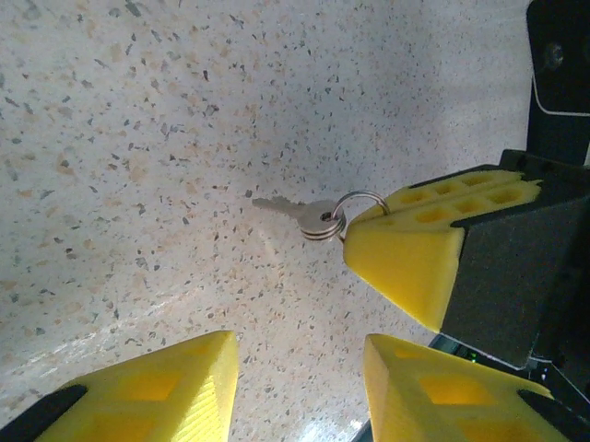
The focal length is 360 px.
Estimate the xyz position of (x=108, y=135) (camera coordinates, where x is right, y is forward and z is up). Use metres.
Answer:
(-0.056, 0.107, 0.025)

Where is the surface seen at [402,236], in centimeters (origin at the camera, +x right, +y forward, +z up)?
(3.3, 11.1, -0.5)

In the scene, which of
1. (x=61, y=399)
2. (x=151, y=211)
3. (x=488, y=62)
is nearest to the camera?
(x=61, y=399)

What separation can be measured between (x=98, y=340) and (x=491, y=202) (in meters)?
0.132

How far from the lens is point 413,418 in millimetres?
56

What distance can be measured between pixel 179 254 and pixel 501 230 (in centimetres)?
10.5

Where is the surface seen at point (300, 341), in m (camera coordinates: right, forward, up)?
(0.003, 0.188, -0.063)

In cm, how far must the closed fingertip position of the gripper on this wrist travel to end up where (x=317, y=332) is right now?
11.0

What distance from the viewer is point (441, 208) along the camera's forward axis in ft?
0.388

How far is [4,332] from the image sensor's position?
9.4cm

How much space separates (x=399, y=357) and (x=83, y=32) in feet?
0.383

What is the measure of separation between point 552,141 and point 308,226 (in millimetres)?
589

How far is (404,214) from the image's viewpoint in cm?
12.2

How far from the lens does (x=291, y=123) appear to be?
16.4 centimetres

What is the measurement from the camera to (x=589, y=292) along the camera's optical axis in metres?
0.112

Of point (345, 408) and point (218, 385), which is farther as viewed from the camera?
point (345, 408)

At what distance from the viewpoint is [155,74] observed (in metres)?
0.115

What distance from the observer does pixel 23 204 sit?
94mm

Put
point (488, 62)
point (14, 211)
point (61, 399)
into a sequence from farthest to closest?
point (488, 62), point (14, 211), point (61, 399)

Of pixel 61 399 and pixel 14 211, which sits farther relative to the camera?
pixel 14 211

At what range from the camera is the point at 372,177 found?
22.1 cm

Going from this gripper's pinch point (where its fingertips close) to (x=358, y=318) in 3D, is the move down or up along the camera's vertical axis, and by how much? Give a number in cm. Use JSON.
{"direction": "down", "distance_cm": 2.8}

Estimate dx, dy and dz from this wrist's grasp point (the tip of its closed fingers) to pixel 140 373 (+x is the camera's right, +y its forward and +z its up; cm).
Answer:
(-3.2, -2.3, 0.4)

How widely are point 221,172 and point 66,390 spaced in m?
0.091

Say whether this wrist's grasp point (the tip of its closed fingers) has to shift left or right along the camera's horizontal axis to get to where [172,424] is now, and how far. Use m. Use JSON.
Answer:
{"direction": "left", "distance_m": 0.020}

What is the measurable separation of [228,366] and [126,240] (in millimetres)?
57

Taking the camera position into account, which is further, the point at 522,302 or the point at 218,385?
the point at 522,302
